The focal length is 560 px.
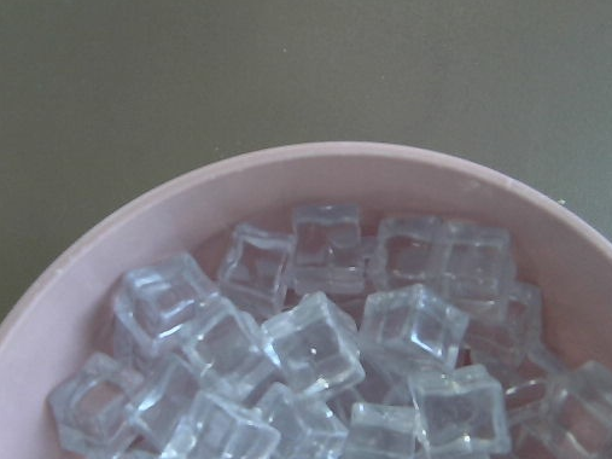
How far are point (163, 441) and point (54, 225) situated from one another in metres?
0.11

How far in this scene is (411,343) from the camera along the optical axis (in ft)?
0.54

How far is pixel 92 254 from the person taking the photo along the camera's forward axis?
0.14 meters

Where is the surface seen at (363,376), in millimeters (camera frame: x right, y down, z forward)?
(17, 44, 166)

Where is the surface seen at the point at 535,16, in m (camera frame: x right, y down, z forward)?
(0.104, -0.097, 0.260)

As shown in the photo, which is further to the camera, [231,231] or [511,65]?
[511,65]

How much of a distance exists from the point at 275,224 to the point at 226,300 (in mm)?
29

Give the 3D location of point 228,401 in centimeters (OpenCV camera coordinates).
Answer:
(-2.2, 5.0, 16.1)

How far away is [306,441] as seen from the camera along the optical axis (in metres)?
0.16

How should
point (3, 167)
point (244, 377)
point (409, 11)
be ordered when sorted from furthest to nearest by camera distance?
1. point (409, 11)
2. point (3, 167)
3. point (244, 377)

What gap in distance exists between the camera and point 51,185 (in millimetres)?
232

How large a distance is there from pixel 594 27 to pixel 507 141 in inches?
2.75

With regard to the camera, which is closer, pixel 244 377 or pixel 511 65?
pixel 244 377

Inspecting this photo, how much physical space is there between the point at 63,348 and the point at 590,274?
14.7 centimetres

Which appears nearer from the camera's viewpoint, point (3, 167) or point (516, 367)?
point (516, 367)

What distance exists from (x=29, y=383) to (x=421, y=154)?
12.0 cm

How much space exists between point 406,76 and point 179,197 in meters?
0.15

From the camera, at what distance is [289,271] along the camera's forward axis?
0.18 metres

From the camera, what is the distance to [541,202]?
146 millimetres

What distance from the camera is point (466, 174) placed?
0.476 feet

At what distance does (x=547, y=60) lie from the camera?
258mm

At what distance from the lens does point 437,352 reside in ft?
0.54

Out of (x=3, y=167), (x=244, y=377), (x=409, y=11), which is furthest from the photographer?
(x=409, y=11)
